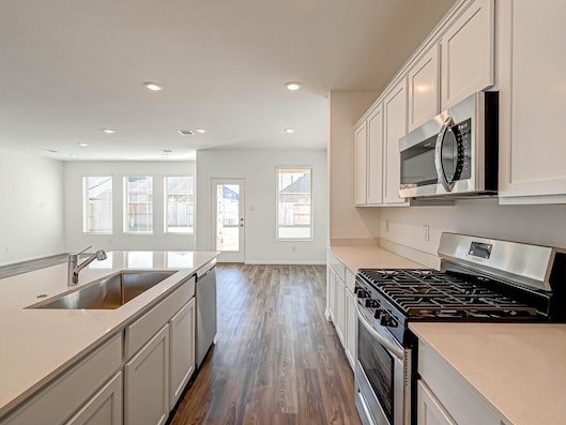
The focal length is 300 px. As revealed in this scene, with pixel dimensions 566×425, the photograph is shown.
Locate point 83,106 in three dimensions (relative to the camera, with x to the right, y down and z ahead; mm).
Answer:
(-2621, -1395, 3911)

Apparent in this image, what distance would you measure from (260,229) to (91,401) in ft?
19.6

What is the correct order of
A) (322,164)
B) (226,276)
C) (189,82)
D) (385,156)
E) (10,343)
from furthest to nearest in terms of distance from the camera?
(322,164) > (226,276) > (189,82) > (385,156) > (10,343)

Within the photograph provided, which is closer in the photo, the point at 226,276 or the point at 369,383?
the point at 369,383

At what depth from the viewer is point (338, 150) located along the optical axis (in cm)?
346

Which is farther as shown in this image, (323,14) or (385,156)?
(385,156)

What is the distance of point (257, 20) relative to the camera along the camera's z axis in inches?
82.5

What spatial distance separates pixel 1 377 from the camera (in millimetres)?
816

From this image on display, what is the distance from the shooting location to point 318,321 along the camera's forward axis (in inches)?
140

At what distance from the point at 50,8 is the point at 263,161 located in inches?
204

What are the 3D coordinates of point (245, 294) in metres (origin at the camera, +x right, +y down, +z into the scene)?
(-0.58, 1.27, 4.64)

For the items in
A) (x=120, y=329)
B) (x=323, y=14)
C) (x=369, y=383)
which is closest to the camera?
(x=120, y=329)

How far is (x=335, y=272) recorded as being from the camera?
2981 mm

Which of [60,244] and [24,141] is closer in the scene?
[24,141]

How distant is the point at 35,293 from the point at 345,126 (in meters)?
3.12

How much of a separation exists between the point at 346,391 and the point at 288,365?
0.55m

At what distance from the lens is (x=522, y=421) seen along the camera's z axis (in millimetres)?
634

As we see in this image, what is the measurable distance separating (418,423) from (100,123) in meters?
5.42

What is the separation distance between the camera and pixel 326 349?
9.37ft

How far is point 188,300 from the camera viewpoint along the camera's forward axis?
7.22 feet

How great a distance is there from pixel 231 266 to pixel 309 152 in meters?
3.18

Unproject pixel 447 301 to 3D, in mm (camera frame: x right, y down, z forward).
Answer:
(718, 387, 1308)

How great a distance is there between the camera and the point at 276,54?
256 cm
